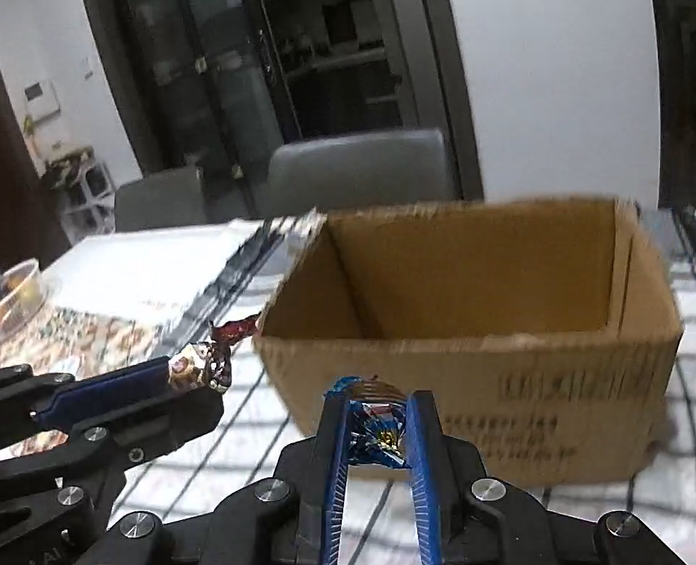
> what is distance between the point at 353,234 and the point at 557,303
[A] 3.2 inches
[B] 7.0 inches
[B] 7.0 inches
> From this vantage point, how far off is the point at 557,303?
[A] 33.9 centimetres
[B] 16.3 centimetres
[A] 33.9 centimetres
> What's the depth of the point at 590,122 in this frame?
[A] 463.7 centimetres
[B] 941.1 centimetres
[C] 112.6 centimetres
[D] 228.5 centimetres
[C] 112.6 centimetres
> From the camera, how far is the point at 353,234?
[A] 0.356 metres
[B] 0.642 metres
[A] 0.356 metres
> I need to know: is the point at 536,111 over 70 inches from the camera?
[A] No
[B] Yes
[A] No
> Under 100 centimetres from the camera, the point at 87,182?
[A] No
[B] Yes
[A] No
